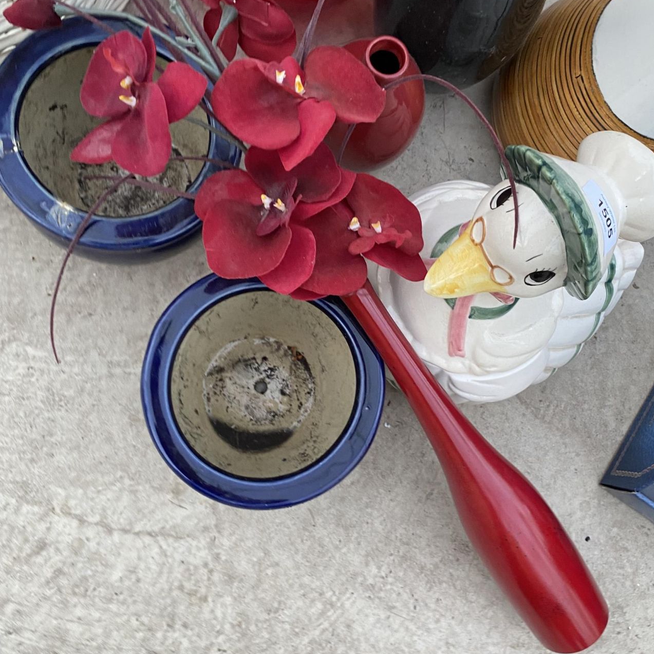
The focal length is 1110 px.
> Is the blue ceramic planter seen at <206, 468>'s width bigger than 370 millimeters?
Nope.
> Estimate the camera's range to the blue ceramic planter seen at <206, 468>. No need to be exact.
Close to 819 millimeters.
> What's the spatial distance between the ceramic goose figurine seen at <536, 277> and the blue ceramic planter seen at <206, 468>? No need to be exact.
roughly 286 millimeters
